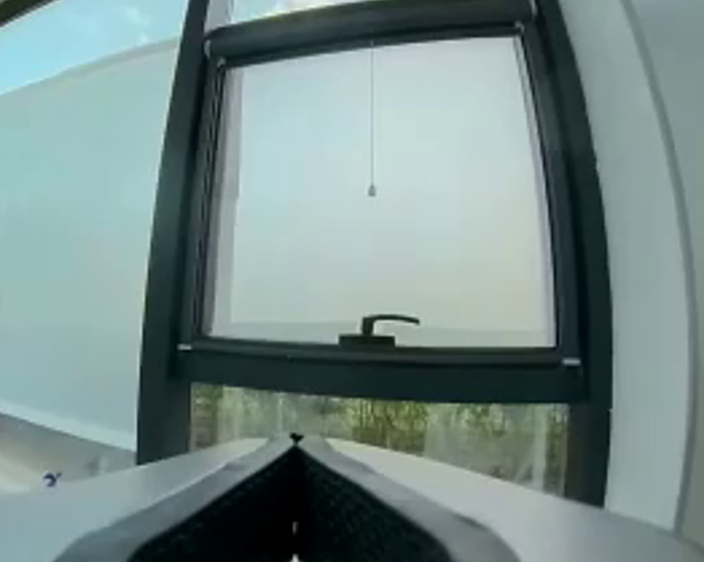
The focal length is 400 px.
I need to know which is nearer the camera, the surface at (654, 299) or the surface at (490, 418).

the surface at (654, 299)

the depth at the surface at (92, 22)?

117.6 centimetres

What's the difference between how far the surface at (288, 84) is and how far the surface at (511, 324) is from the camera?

14.6 centimetres

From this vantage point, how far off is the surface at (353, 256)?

91.9 centimetres

